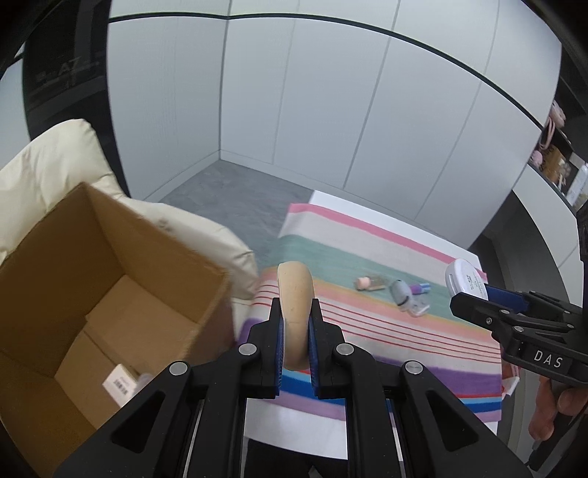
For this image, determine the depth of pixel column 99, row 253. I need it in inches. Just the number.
10.8
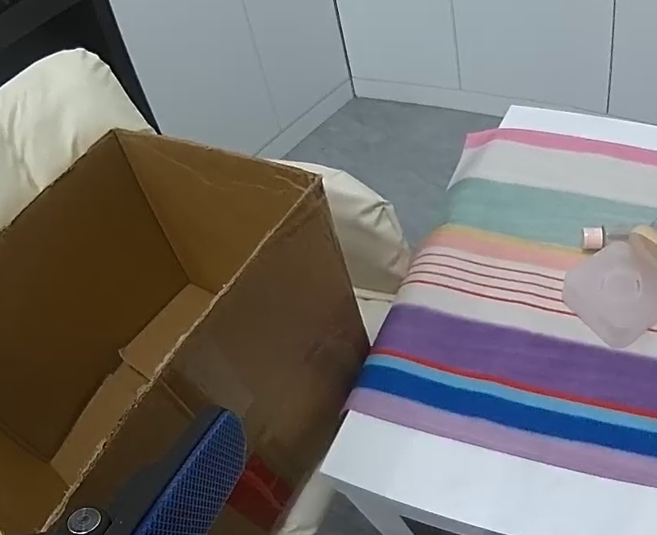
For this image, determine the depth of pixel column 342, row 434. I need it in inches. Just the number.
14.9
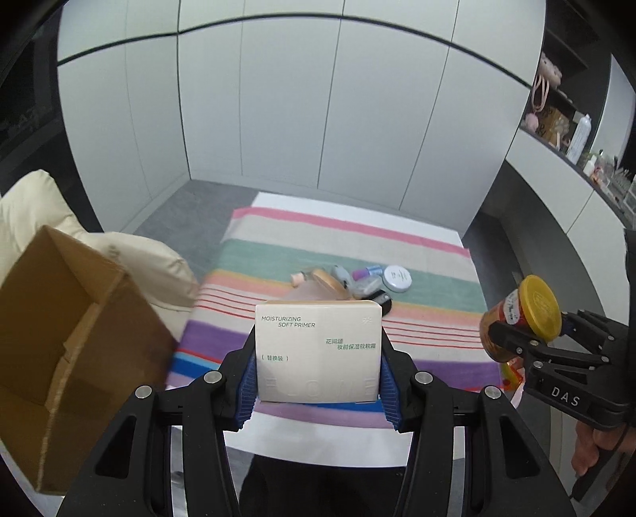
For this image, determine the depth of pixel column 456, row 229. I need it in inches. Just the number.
48.8
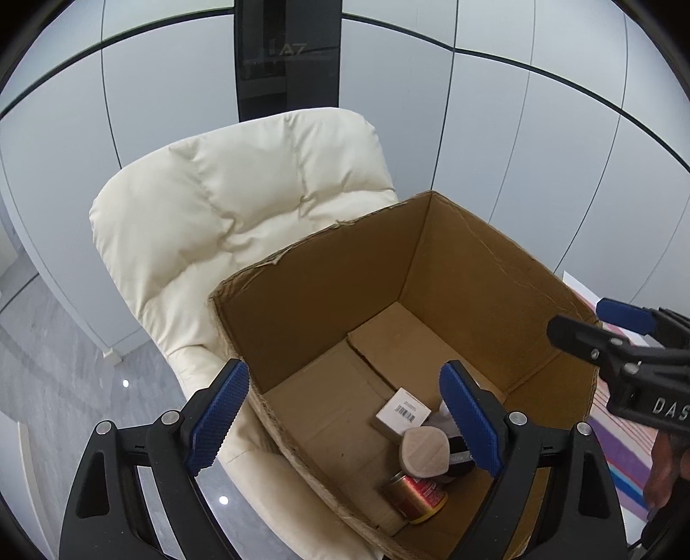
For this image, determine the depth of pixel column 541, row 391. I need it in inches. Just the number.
9.5
